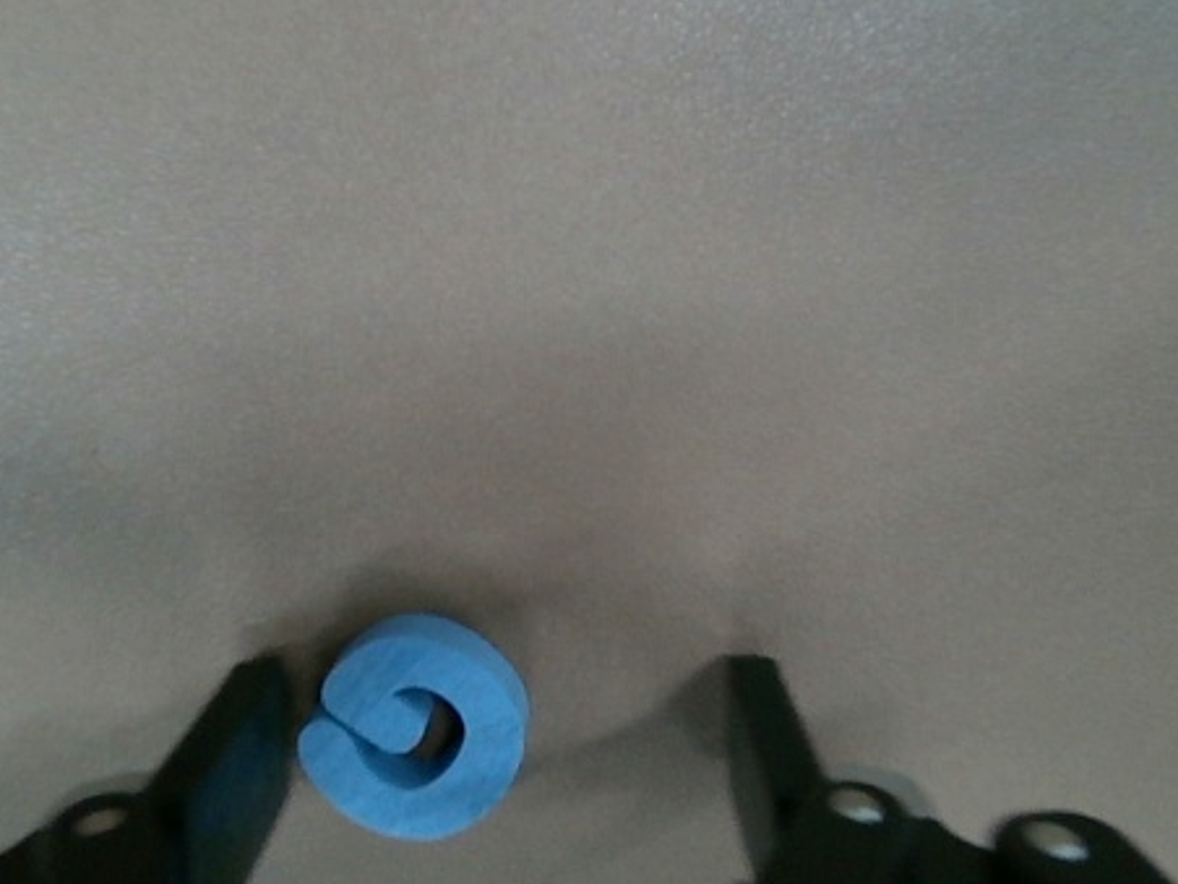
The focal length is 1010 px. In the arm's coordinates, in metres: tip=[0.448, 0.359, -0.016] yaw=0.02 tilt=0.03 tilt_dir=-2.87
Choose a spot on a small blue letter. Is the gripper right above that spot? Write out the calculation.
Small blue letter: pixel (415, 726)
Going straight down, the gripper lands at: (505, 697)
Error right in the picture ≈ -0.012 m
Error up in the picture ≈ 0.004 m
Picture right, in the arm's axes = (cos(yaw), sin(yaw)) = (cos(0.02), sin(0.02)) = (1.000, 0.020)
Picture up, in the arm's axes = (-sin(yaw), cos(yaw)) = (-0.020, 1.000)
Move = error right × picture right + error up × picture up = -0.012 × (1.000, 0.020) + 0.004 × (-0.020, 1.000) = (-0.012, 0.004) m
Goal = tip + move = (0.448, 0.359) + (-0.012, 0.004) = (0.436, 0.363) m
Length of the move = √((-0.012)² + 0.004²) = 0.013 m
Lined up (within 0.02 m)? 0.013 < 0.02, so yes
